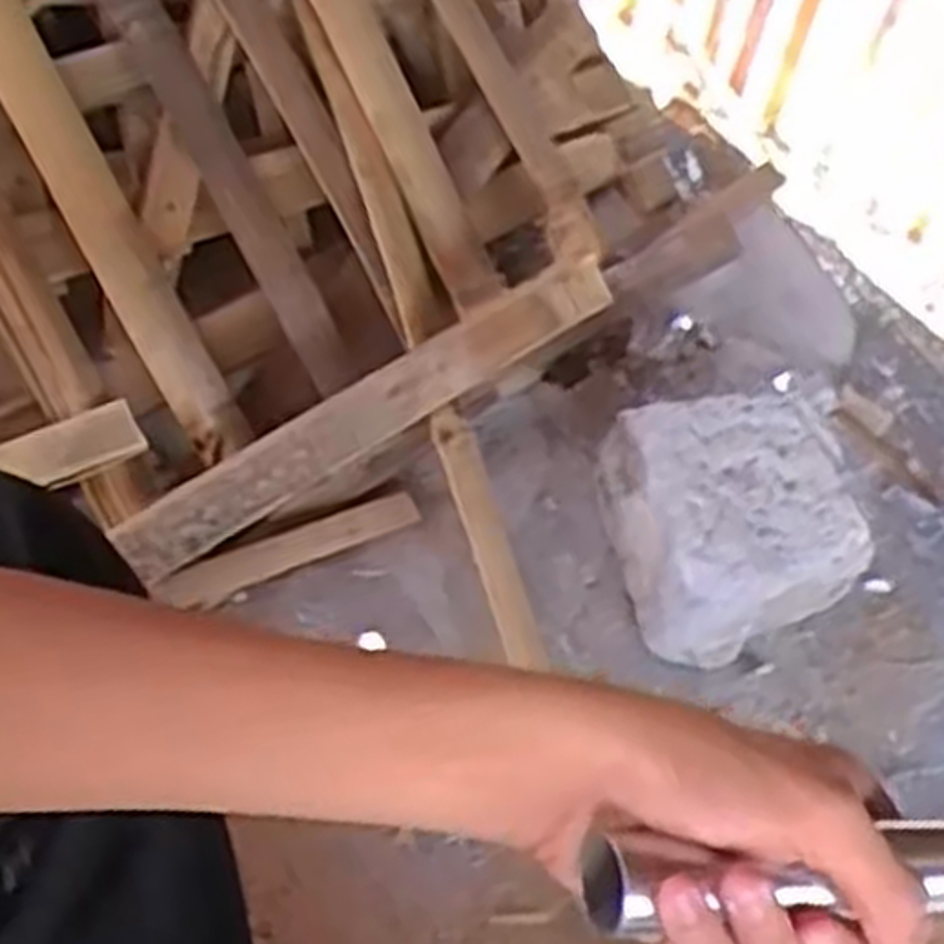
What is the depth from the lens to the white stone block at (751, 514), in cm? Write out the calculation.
Edge pixels: (648, 403), (732, 663)
Physical size across the view ≈ 15.0 cm
Apparent size = sqrt((732 - 648)^2 + (663 - 403)^2) = 273 px
Focal length ≈ 1400 px
Depth = focal length * physical size / apparent size = 1400 * 15.0 / 273 = 76.9 cm
